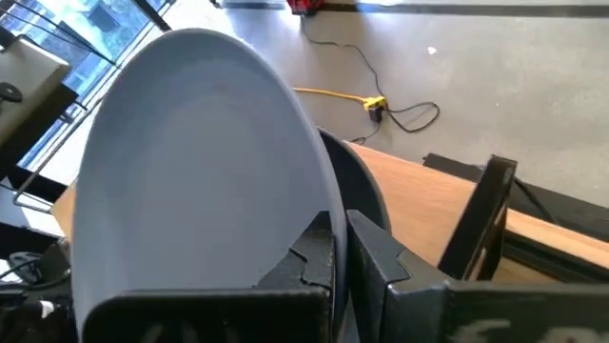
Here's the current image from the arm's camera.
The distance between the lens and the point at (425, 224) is 166 mm.
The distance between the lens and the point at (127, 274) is 192 mm.
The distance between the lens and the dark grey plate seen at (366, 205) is 150 mm.
